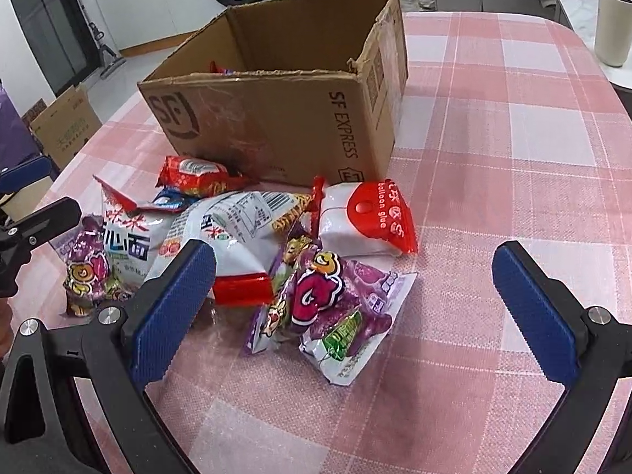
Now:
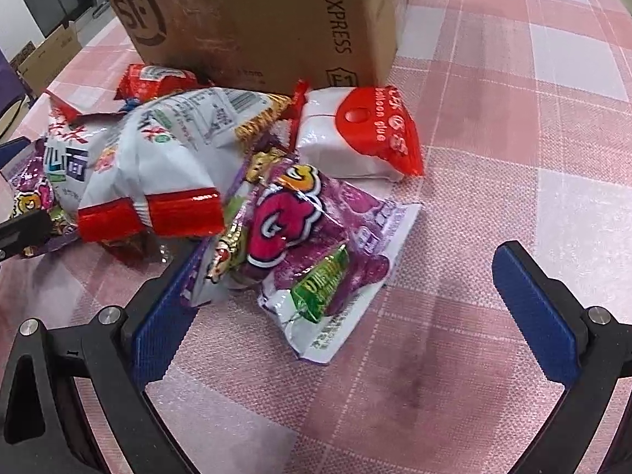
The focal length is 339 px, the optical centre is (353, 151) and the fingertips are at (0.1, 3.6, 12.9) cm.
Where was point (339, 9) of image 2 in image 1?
[346, 126]
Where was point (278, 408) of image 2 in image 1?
[312, 429]
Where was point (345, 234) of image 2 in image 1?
[359, 301]
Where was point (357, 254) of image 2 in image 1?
[368, 314]
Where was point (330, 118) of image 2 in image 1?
[343, 210]
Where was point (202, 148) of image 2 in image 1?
[249, 240]
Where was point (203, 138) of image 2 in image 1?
[250, 233]
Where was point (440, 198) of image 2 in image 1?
[431, 267]
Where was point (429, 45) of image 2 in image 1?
[421, 135]
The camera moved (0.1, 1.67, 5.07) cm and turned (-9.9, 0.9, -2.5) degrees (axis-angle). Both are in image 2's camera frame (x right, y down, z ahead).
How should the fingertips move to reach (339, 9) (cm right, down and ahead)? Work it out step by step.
Same point in image 1: (346, 126)
Lens distortion: too large to triangulate
Depth by eye ≈ 15.1 cm
Right of the camera ≈ -0.7 cm
Down from the camera ≈ -6.8 cm
Offset = (right, down, depth) - fingertips = (-0.7, -6.8, 15.1) - (0.1, 3.6, 12.9) = (-0.8, -10.4, 2.2) cm
Between the fingers? no
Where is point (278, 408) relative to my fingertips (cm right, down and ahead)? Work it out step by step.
Same point in image 1: (312, 429)
Lens distortion: too large to triangulate
Depth by eye ≈ 11.0 cm
Right of the camera ≈ -3.2 cm
Down from the camera ≈ 10.9 cm
Offset = (right, down, depth) - fingertips = (-3.2, 10.9, 11.0) - (0.1, 3.6, 12.9) = (-3.3, 7.3, -1.9) cm
Between the fingers? no
